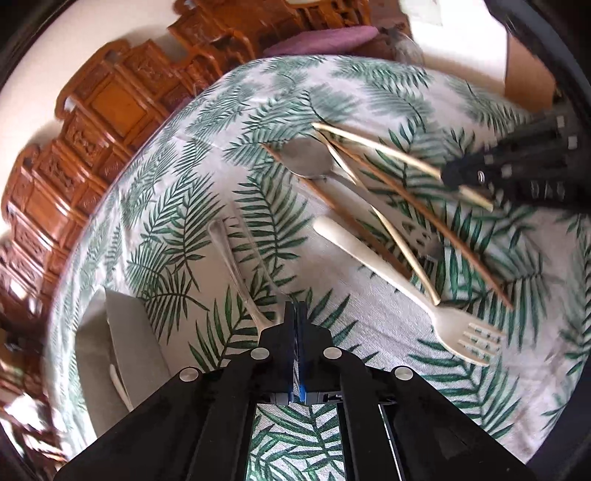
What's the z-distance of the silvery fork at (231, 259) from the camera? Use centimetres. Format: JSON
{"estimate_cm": 18.6}

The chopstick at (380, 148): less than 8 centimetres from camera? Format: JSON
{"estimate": false}

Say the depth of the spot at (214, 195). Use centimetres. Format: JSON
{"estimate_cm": 23.2}

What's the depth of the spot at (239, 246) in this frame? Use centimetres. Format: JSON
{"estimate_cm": 18.8}

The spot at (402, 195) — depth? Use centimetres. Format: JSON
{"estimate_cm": 15.0}

